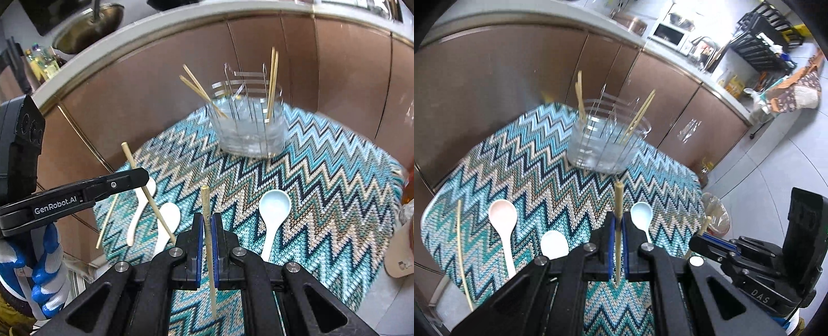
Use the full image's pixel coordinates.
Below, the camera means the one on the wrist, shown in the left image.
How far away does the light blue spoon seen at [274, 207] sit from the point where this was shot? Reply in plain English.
24.6 cm.
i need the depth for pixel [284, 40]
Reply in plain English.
Approximately 55.5 cm.
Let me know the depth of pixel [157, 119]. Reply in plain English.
Around 51.6 cm.
